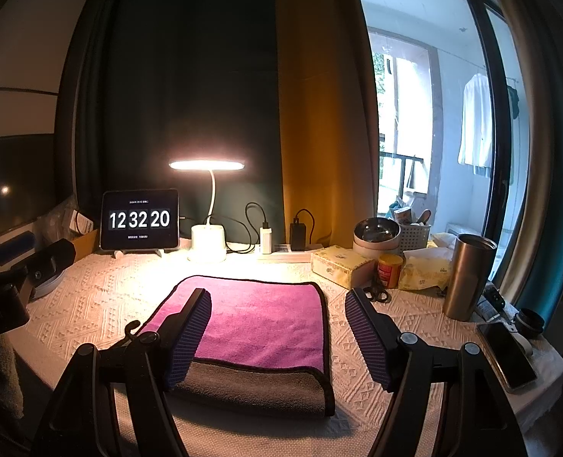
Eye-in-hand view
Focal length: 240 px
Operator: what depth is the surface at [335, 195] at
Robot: 610 millimetres.
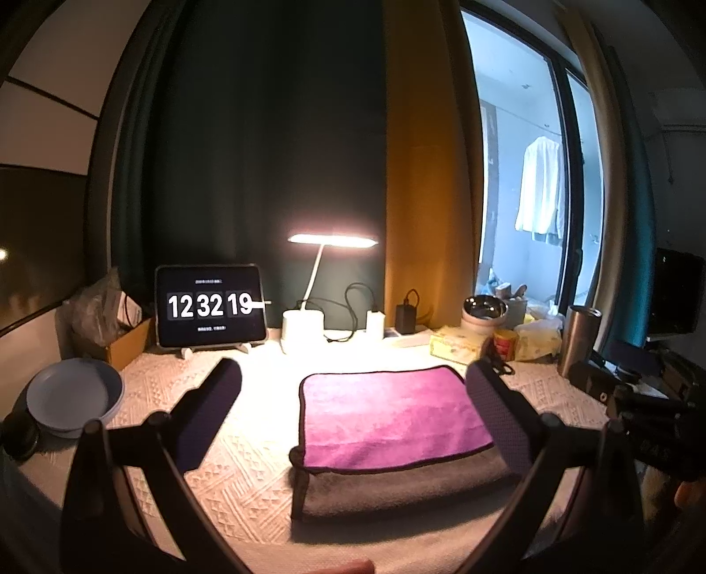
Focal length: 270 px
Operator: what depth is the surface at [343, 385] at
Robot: 450 millimetres.
